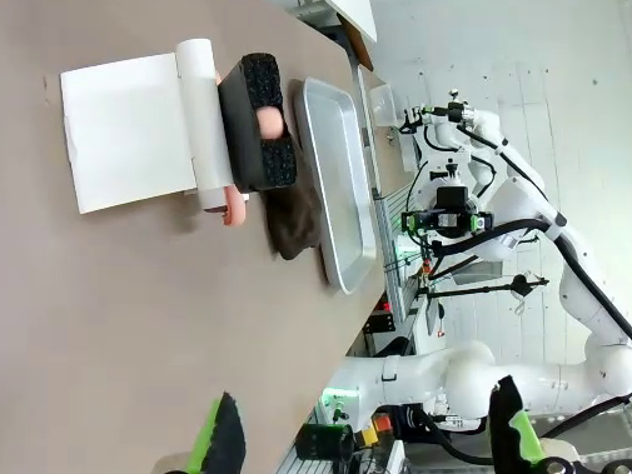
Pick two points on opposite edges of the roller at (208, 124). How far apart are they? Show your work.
Actual span: about 2.5 cm
Edges: (187, 128), (222, 123)
Span in the image = sqrt((222 - 187)^2 + (128 - 123)^2) = 35 px
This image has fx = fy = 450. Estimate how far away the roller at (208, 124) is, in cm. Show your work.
Depth = focal length * actual span / span in the image = 450 * 2.5 / 35 = 32.1 cm
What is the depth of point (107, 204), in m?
0.287
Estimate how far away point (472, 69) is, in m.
3.415
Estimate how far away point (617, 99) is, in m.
2.985
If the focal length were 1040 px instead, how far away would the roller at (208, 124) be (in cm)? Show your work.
Depth = focal length * actual span / span in the image = 1040 * 2.5 / 35 = 74.3 cm
